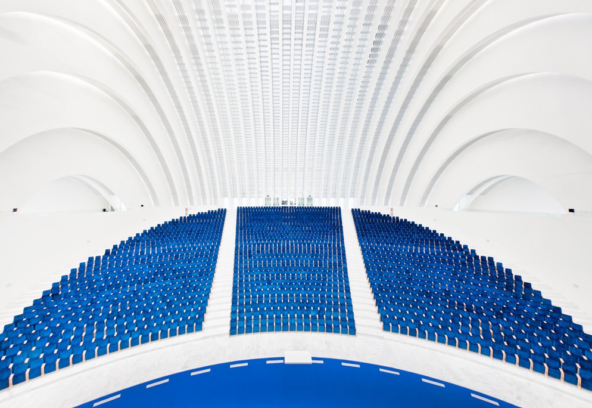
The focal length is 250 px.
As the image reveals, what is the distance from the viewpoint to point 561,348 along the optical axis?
681 cm

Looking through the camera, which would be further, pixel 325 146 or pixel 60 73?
pixel 325 146

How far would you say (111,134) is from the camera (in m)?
13.3

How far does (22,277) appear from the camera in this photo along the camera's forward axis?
8.78 meters

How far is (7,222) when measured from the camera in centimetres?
822

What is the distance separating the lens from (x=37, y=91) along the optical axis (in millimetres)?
9031

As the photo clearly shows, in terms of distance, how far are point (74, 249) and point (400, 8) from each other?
18756 millimetres

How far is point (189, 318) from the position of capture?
8.57 meters

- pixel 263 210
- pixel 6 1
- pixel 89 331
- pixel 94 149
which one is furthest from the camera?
pixel 263 210

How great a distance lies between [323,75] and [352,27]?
2909 mm

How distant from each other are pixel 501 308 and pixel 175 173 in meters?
20.5

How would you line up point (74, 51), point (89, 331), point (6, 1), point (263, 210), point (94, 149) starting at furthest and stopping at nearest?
point (263, 210)
point (94, 149)
point (74, 51)
point (89, 331)
point (6, 1)

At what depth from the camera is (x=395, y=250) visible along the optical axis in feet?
43.1

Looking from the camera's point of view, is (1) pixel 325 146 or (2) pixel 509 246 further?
(1) pixel 325 146

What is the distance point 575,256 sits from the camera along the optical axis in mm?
8544

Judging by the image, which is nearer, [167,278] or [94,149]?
[167,278]

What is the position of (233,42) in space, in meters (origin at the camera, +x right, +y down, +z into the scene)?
(-3.52, -8.99, 13.81)

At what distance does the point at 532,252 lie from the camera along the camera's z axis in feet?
33.4

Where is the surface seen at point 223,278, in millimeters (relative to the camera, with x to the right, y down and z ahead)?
(-3315, 3418, 11309)

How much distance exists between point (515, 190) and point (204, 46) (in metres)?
19.6

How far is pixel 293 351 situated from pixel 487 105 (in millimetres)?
14097

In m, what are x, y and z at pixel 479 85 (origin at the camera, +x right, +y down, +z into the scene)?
(8.26, -5.32, 11.12)

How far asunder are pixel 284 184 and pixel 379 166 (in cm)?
850
